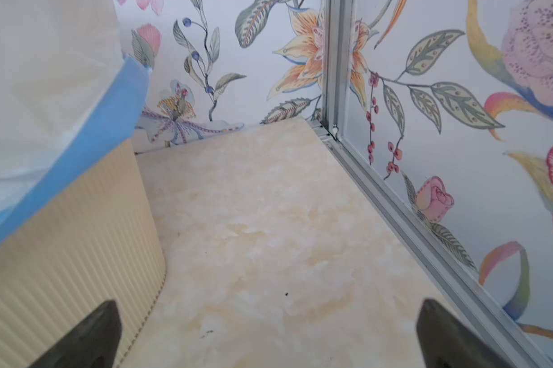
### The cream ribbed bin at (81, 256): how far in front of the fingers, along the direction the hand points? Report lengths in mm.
That'd be 101 mm.

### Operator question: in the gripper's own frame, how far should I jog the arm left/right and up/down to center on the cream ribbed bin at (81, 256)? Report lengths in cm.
The in-plane displacement from the gripper axis to the cream ribbed bin at (81, 256) amounts to 14 cm left and 7 cm down.

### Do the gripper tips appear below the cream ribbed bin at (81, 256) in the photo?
Yes.

